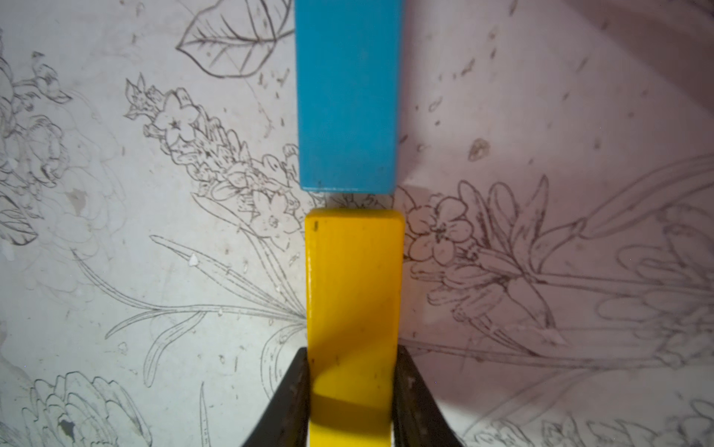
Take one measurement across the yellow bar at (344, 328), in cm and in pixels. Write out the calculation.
Actual span ≈ 2.9 cm
Edge pixels: (307, 328), (398, 328)
Span in pixels = 398 − 307 = 91 px
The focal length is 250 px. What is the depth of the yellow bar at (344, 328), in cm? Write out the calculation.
Distance from the camera = focal length × actual span / span in pixels = 250 × 2.9 / 91 = 8.0 cm
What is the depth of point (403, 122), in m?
0.081
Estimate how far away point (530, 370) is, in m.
0.087
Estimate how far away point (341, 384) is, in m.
0.083
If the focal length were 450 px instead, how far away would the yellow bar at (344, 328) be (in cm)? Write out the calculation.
Distance from the camera = focal length × actual span / span in pixels = 450 × 2.9 / 91 = 14.3 cm
